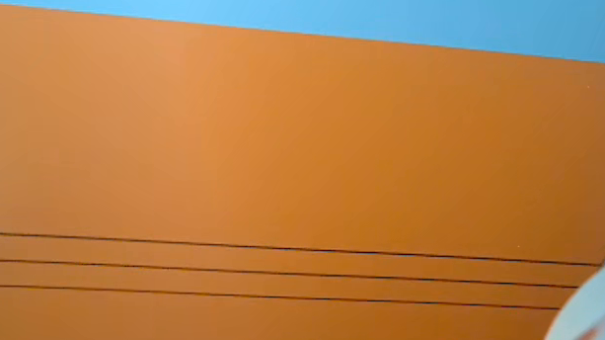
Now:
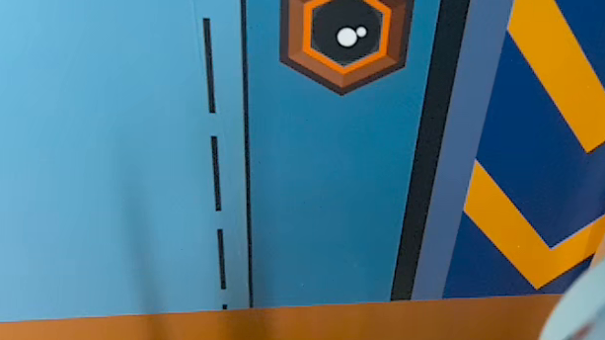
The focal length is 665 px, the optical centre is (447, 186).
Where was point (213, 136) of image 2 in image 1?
out of view
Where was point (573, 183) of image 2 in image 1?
out of view
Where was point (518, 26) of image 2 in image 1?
out of view
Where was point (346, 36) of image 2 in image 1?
out of view
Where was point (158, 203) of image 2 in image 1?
out of view
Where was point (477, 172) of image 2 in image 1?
out of view
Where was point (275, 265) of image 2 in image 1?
out of view
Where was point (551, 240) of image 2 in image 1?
out of view
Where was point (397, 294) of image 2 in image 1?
out of view
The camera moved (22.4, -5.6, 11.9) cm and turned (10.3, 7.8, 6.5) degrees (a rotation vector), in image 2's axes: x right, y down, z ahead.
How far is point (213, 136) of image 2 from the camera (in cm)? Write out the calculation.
Same point in image 1: out of view, so can't triangulate
Estimated depth ≈ 24.1 cm
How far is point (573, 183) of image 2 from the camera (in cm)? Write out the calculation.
Same point in image 1: out of view, so can't triangulate
Estimated depth ≈ 29.3 cm
